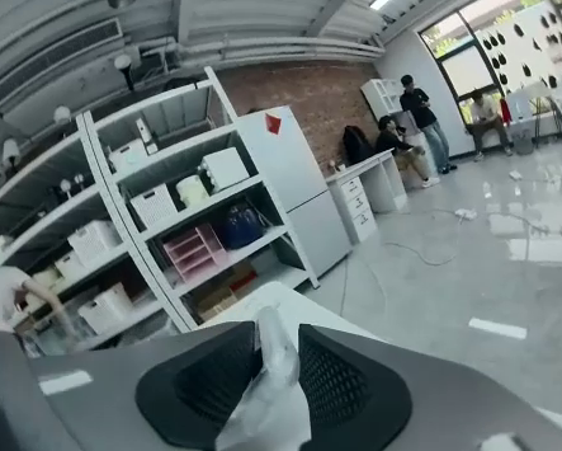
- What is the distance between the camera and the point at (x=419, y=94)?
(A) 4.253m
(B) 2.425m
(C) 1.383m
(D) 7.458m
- B
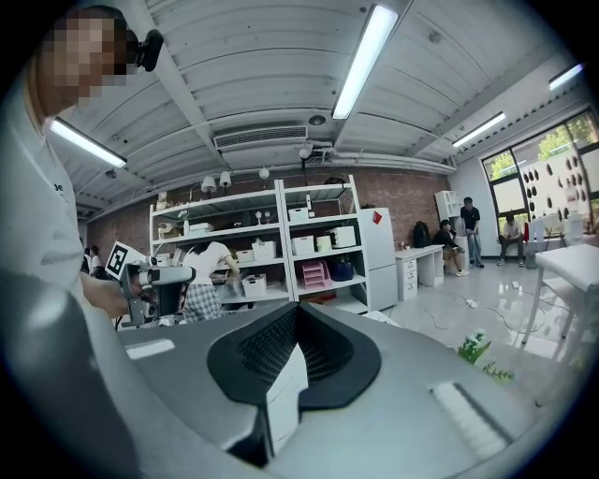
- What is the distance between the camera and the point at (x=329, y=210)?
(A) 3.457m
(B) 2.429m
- B
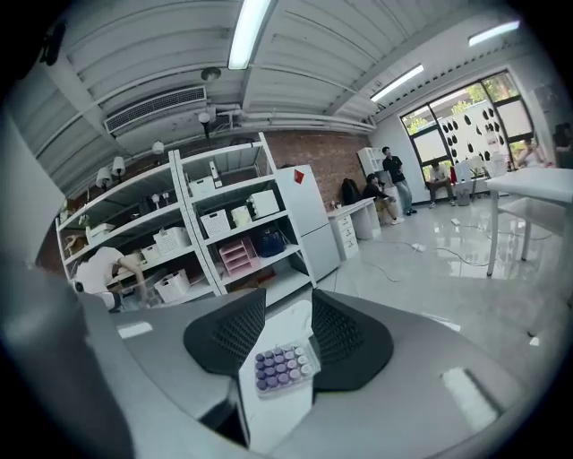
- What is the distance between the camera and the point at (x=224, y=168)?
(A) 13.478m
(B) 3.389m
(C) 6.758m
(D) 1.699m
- D
